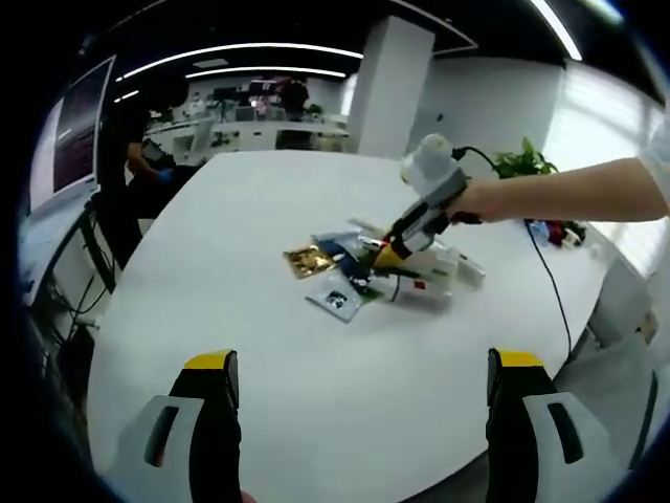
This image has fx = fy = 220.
Which has the larger depth value, the spot at (369, 248) or the spot at (464, 118)? Answer: the spot at (464, 118)
What's the depth to the spot at (473, 86)? Answer: 6.4ft
Could you estimate how far the spot at (424, 107) is from the camera? Answer: 9.3ft
Which has the lower depth value, the spot at (378, 91) or the spot at (454, 331)? Answer: the spot at (454, 331)
